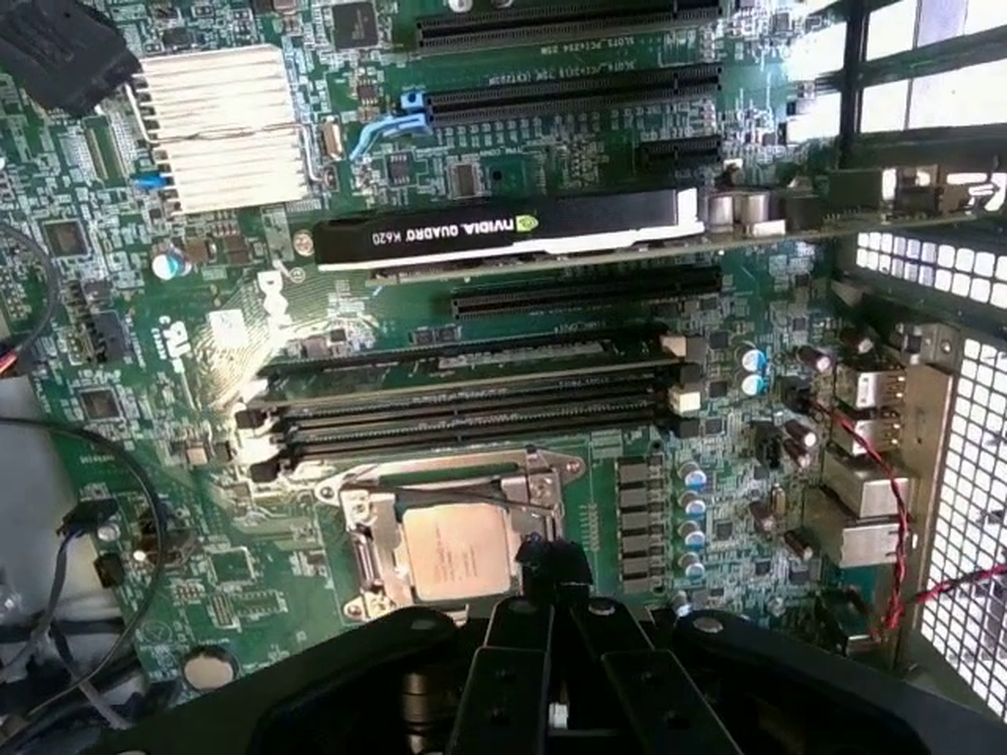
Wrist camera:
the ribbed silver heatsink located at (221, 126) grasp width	48 mm
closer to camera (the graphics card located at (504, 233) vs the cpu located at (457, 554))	The graphics card
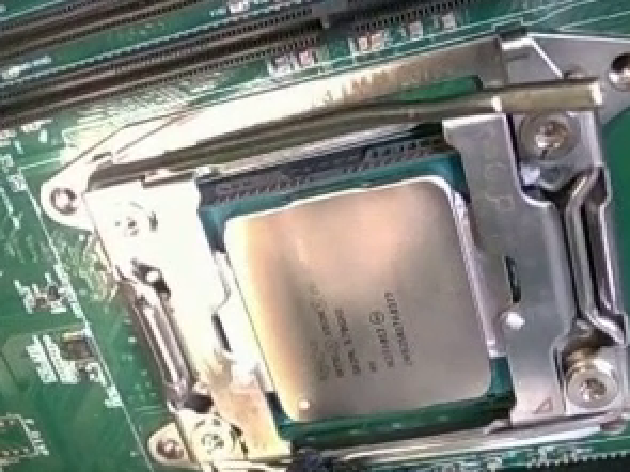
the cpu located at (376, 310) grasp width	38 mm
